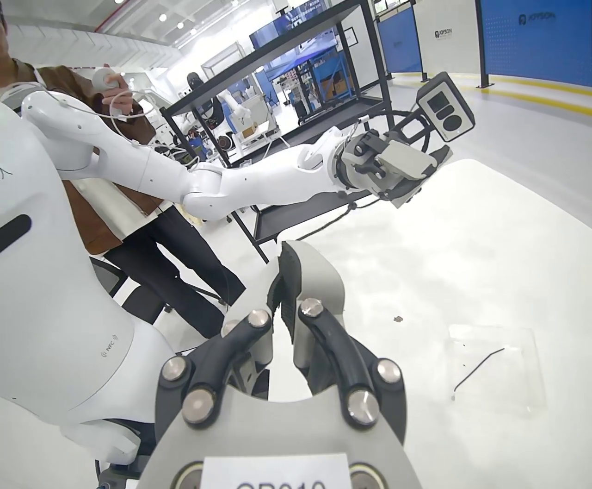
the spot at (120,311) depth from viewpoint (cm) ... 42.0
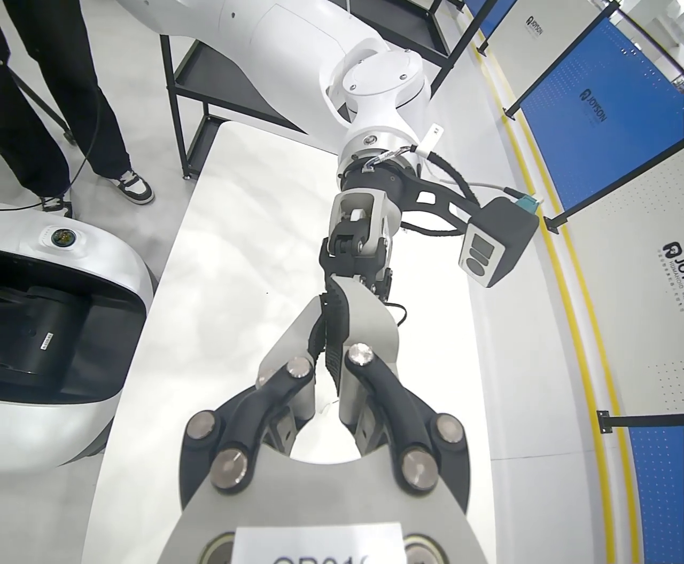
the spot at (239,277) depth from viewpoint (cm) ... 41.1
